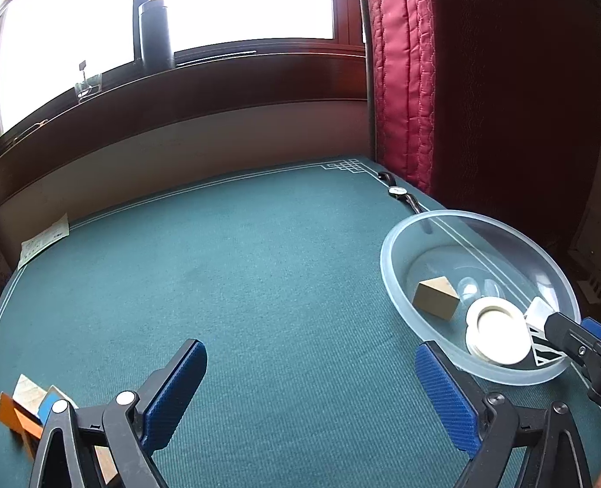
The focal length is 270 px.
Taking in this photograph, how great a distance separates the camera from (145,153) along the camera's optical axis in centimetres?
45.3

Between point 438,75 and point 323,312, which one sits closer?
point 323,312

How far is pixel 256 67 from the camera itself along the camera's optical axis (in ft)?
1.455

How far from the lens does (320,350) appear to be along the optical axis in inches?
7.55

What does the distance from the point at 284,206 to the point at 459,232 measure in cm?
24.7

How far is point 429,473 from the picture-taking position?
10.5 cm

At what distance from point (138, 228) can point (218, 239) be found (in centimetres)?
15.7

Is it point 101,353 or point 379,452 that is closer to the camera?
point 379,452

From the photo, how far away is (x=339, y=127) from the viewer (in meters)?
0.553

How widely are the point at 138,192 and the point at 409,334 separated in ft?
1.808

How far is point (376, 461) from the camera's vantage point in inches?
4.67

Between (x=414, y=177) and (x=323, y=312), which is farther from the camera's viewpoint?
(x=414, y=177)

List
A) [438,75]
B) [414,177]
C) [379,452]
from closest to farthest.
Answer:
[379,452] < [438,75] < [414,177]

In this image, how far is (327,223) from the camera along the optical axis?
1.104 ft

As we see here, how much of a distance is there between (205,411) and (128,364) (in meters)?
0.089

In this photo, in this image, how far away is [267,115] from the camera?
1.637ft

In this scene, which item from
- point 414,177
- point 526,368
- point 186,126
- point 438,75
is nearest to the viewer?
point 526,368

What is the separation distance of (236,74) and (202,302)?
44.5 cm

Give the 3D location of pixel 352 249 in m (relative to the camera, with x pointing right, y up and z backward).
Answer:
(0.058, -0.006, -0.292)

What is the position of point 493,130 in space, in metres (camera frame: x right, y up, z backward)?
(0.339, 0.212, -0.351)

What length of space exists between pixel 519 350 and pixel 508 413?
14.6 cm

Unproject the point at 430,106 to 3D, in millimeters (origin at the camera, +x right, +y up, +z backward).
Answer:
(196, 215, -333)

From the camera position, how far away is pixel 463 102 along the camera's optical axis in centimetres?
31.7
